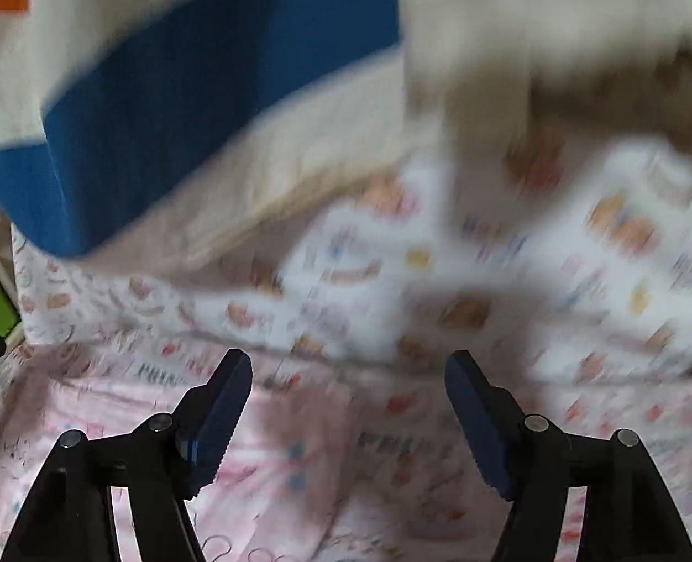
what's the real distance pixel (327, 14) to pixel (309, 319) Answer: 16.2 centimetres
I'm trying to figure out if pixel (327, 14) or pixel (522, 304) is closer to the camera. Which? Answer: pixel (327, 14)
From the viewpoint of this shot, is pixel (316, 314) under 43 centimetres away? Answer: yes
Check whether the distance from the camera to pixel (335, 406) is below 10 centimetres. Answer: no
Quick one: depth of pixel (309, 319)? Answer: 20.4 centimetres
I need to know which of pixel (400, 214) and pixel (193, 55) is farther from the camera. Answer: pixel (400, 214)
